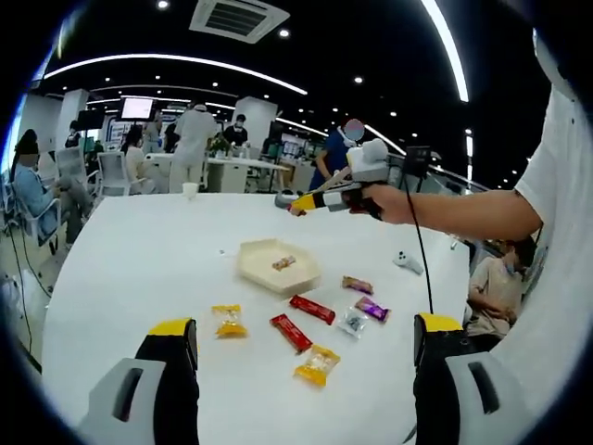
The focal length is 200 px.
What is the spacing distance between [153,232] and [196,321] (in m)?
0.373

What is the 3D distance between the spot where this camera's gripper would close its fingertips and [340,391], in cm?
21.9

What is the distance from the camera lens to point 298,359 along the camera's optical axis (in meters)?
0.262

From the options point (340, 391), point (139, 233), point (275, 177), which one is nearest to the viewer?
point (340, 391)

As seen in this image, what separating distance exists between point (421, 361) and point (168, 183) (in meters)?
2.805

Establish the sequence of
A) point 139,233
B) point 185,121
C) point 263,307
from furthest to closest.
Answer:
1. point 185,121
2. point 139,233
3. point 263,307

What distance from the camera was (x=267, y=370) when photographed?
9.06 inches

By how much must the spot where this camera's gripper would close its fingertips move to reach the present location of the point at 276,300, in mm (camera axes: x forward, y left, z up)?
(260, 49, -100)

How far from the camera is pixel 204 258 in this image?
45.1cm

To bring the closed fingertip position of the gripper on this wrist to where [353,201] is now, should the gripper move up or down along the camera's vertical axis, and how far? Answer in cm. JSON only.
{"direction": "up", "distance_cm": 9.7}

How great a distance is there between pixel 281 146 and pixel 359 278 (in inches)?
156.71

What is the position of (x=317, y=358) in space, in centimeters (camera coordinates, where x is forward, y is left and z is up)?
(25.2, -2.4, -19.9)

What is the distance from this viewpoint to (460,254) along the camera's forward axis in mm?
1021

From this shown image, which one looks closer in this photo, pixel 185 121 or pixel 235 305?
pixel 235 305

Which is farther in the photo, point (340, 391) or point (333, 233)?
point (333, 233)

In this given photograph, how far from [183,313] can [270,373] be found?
180mm

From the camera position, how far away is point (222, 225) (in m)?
0.647

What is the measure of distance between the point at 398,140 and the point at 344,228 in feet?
19.215

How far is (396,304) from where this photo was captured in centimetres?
44.5

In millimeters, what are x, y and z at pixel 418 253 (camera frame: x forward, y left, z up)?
(841, -575, -126)

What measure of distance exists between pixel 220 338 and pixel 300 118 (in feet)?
21.613

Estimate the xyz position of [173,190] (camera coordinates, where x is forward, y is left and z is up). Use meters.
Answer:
(2.018, 1.576, 0.461)

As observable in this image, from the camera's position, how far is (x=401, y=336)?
1.098 feet

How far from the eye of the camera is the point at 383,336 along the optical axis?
33.6 cm

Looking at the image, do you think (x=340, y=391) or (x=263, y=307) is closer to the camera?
(x=340, y=391)

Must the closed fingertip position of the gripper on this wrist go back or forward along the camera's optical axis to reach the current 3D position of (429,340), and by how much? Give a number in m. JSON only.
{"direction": "back", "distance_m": 0.056}

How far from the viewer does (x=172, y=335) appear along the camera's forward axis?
73mm
